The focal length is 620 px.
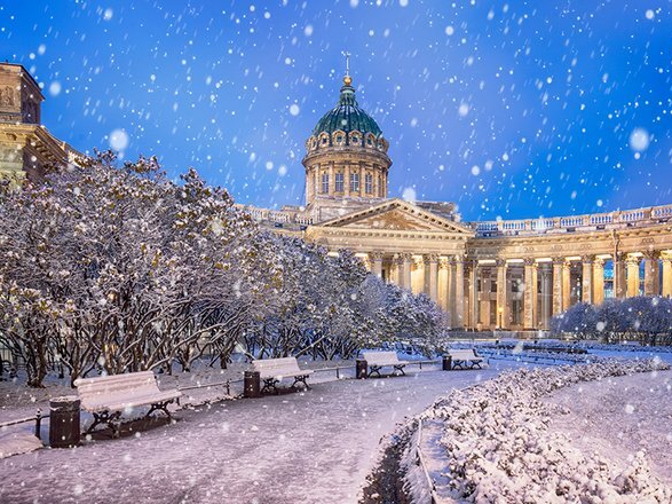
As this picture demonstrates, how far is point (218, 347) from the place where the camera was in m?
23.6

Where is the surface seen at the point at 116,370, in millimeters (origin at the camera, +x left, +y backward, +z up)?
(5326, -15361, -2879)

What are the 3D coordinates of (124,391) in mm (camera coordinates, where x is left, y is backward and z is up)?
(3980, -11905, -2621)

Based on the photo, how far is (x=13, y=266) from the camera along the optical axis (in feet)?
46.4

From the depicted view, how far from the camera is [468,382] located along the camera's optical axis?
19.4 metres

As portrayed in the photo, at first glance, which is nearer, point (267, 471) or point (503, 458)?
point (503, 458)

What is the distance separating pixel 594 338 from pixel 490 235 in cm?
1841

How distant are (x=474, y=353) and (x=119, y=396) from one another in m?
16.7

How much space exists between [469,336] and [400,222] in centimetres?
1091

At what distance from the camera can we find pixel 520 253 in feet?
172

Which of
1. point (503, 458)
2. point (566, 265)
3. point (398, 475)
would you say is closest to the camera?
point (503, 458)

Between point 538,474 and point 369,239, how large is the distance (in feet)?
148

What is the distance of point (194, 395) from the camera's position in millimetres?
15540

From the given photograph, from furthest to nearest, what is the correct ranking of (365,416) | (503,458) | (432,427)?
(365,416), (432,427), (503,458)

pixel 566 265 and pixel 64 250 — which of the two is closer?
pixel 64 250

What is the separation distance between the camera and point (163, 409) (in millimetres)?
12532

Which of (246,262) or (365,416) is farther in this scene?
(246,262)

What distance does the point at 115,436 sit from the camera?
35.3 ft

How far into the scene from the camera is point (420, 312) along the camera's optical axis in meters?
29.8

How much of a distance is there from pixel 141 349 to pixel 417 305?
17.7m

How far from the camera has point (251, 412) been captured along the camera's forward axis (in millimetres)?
13451

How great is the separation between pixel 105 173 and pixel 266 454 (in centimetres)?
845

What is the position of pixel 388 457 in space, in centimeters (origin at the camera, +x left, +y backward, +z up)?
(-80, -934, -311)
